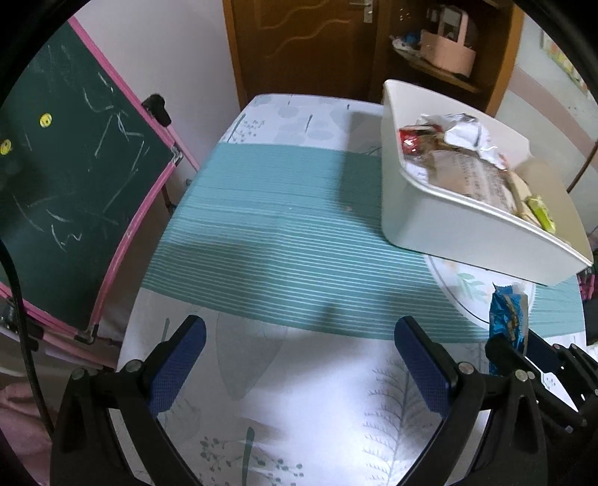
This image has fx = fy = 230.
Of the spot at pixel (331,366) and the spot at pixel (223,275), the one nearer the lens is the spot at pixel (331,366).
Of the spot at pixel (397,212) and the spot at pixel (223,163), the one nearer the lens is the spot at pixel (397,212).
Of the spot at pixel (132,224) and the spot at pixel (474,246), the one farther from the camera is the spot at pixel (132,224).
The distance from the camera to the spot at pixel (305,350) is 0.16 meters.
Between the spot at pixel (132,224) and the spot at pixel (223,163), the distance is 0.30 meters.
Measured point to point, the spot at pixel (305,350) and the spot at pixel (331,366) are 0.02 meters apart.
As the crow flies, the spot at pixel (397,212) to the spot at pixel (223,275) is 0.16 meters.
